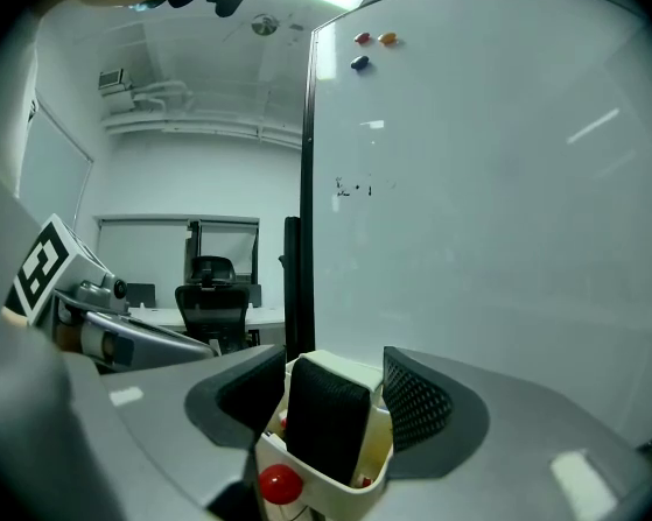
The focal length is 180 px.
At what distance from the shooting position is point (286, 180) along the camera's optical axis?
2178mm

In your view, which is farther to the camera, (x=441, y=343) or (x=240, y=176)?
(x=240, y=176)

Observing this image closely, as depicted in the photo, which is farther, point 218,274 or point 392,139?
point 218,274

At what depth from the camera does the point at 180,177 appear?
168.3 cm

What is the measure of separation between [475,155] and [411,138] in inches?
2.52

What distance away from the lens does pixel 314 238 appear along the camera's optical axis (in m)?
0.208

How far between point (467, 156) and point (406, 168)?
0.187 feet

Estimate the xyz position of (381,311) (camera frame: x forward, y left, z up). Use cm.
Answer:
(15.5, -5.2, -4.8)

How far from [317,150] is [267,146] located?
240.1cm

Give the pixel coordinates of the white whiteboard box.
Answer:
[350, 501]

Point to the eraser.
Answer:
(330,424)

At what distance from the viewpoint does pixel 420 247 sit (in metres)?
0.139

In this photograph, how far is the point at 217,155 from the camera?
182.9 centimetres

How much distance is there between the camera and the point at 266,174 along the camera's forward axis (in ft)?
6.815

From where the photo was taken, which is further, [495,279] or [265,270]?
[265,270]

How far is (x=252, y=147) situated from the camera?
6.482 feet

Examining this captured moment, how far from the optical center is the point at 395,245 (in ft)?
0.497

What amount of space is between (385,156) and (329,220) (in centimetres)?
9.1

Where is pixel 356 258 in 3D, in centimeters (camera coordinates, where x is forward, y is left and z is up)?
(17.4, -3.0, 0.2)
